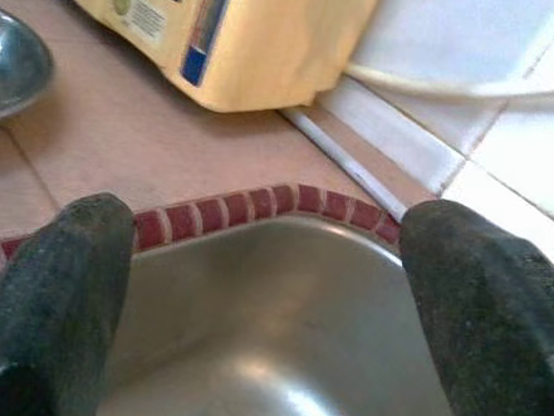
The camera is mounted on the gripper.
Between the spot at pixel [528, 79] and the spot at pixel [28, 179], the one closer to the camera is the spot at pixel [28, 179].
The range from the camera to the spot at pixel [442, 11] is 354 millimeters.
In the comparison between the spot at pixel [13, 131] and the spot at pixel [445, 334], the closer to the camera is the spot at pixel [445, 334].
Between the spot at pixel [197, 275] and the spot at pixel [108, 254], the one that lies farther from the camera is the spot at pixel [197, 275].
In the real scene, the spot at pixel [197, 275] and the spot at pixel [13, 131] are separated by 119 millimeters, point to point.
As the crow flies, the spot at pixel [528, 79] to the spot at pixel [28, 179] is 303 millimeters.
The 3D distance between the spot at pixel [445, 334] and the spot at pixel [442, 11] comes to 327 millimeters.
